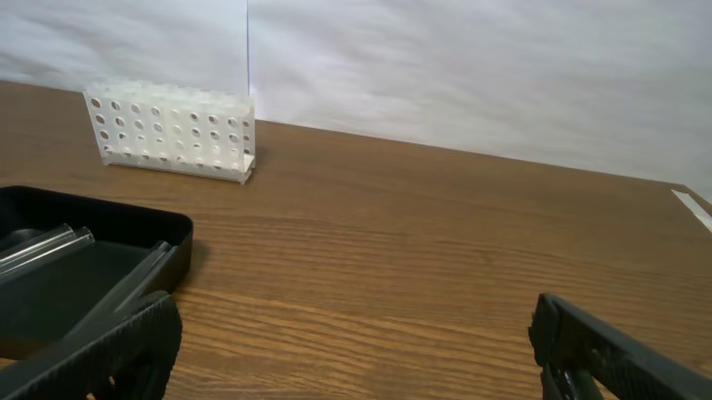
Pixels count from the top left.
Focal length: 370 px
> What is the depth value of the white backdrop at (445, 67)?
Looks like 56.1 cm.
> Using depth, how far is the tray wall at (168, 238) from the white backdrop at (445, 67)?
They're about 45.5 cm apart.
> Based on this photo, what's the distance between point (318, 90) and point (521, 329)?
That's roughly 45.5 cm.
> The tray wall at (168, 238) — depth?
Around 34.1 cm.
